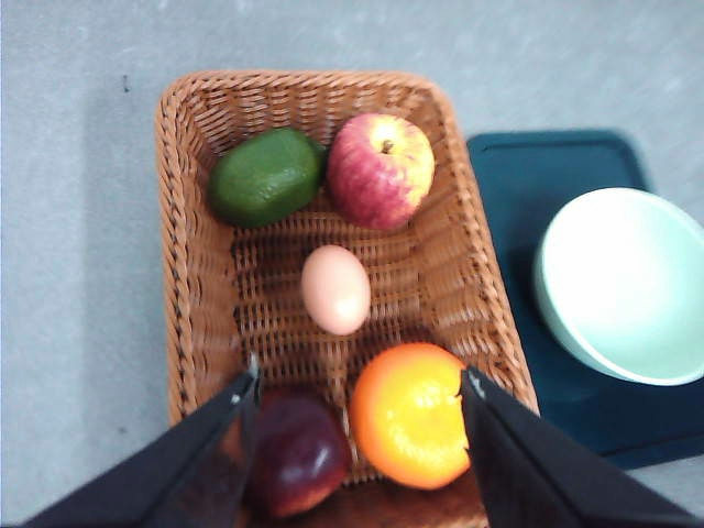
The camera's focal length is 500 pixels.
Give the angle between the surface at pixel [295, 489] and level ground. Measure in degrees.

Approximately 31°.

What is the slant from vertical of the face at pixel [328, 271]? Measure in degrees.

Approximately 68°.

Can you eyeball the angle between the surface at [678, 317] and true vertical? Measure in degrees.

Approximately 36°.

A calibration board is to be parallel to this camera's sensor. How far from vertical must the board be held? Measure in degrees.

Approximately 68°.

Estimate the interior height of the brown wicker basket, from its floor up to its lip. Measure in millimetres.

Approximately 54 mm.

